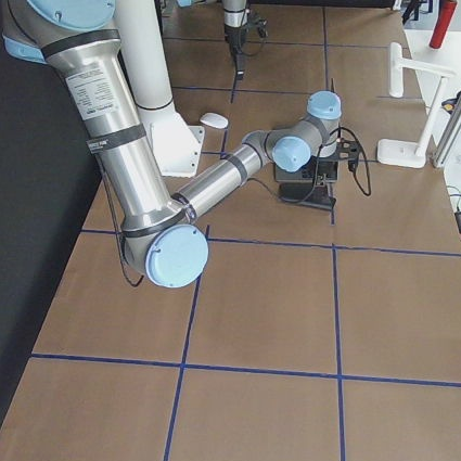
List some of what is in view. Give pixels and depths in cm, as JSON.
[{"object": "black mouse pad", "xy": [319, 196], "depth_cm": 109.9}, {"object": "grey laptop", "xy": [321, 167], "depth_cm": 104.3}, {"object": "white computer mouse", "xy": [214, 119], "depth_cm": 156.7}, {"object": "white desk lamp", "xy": [387, 151], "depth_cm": 145.5}, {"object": "red bottle", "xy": [445, 17], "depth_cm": 201.5}]
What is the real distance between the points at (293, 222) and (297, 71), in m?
0.876
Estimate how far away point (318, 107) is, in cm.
88.7
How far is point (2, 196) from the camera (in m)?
1.005
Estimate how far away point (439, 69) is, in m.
1.187
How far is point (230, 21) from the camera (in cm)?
124.9
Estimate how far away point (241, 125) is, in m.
1.575
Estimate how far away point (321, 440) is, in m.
0.922
